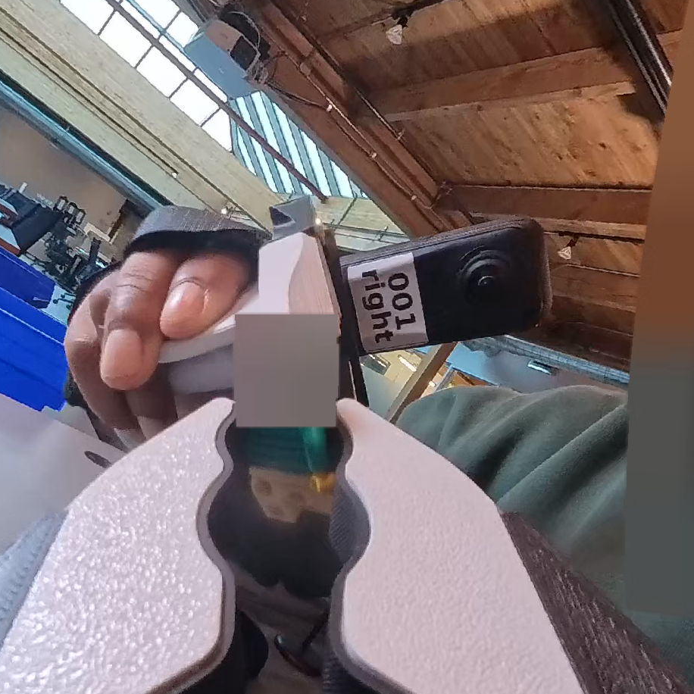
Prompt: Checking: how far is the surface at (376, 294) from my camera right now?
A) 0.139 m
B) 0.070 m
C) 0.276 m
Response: C

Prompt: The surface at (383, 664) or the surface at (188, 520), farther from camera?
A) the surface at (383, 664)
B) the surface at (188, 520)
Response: B

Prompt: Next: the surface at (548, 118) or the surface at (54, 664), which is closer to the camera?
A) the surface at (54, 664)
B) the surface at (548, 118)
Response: A

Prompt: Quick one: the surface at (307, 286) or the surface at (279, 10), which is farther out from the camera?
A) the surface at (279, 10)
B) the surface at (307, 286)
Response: A

